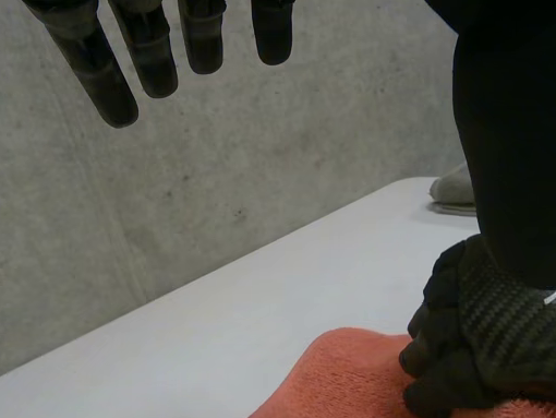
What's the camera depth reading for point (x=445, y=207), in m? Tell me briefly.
About 0.686 m.
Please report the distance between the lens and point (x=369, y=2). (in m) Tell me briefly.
I'd say 0.926 m.
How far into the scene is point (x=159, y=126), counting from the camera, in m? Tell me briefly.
That's 0.688 m.
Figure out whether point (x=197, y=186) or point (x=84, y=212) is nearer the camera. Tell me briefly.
Point (x=84, y=212).
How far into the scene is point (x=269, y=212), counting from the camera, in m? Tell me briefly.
Depth: 0.814 m.
